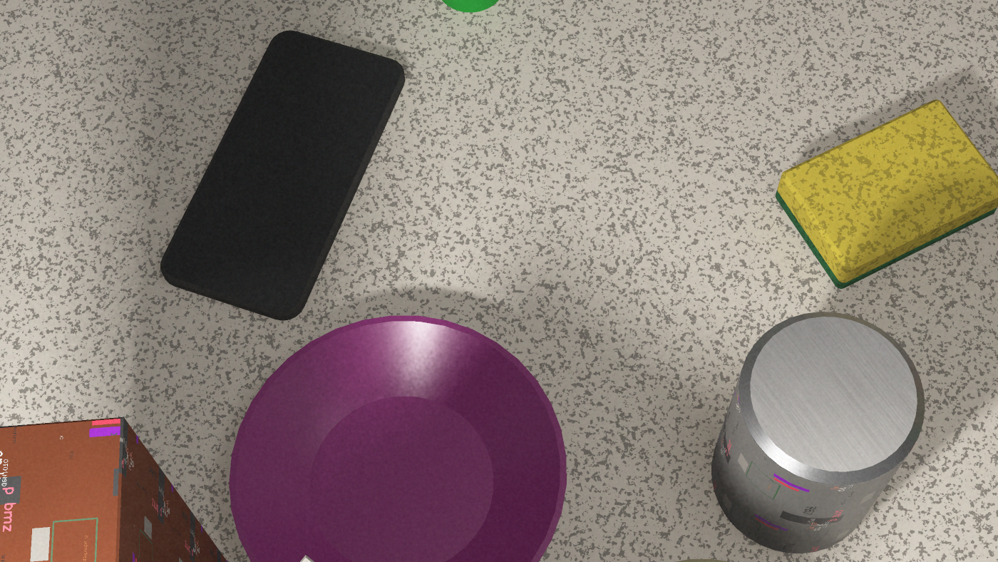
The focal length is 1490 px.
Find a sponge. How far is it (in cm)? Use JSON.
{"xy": [888, 193], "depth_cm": 72.9}
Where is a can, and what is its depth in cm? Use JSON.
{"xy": [815, 431], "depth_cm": 58.7}
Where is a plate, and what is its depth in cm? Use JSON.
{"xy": [398, 451], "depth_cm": 69.9}
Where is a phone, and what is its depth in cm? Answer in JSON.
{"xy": [284, 175], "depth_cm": 75.9}
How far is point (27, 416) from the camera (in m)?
0.714
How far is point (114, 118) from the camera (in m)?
0.785
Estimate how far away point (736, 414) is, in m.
0.608
